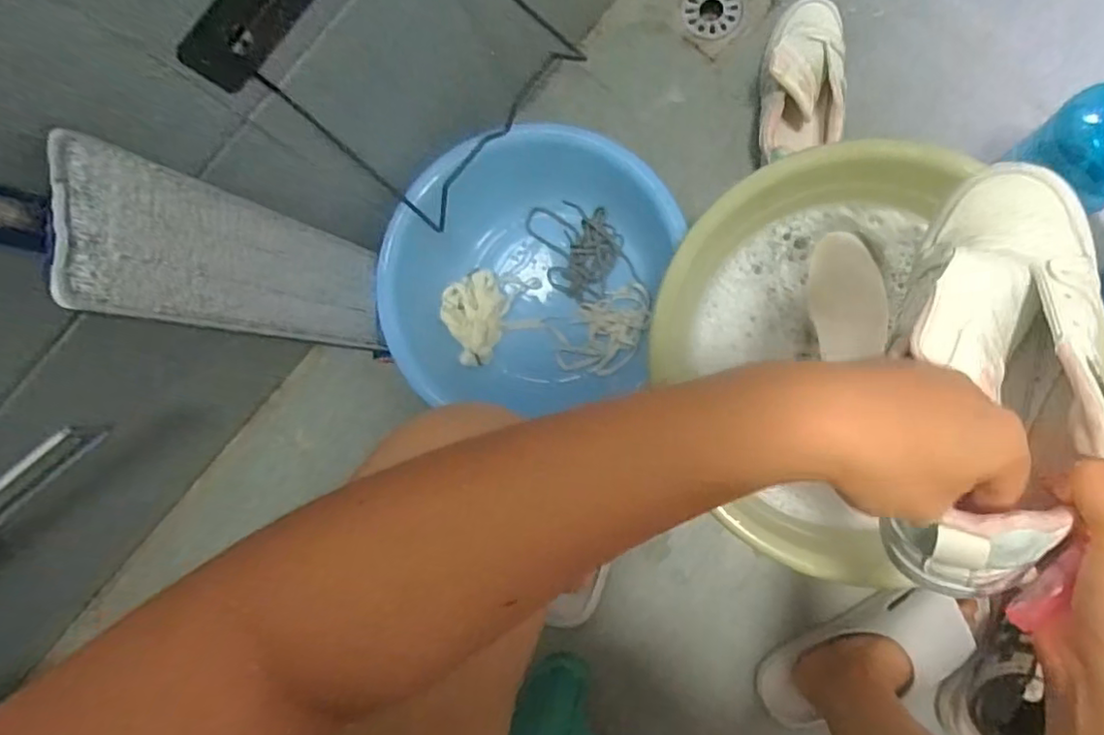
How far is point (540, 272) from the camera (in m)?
0.651
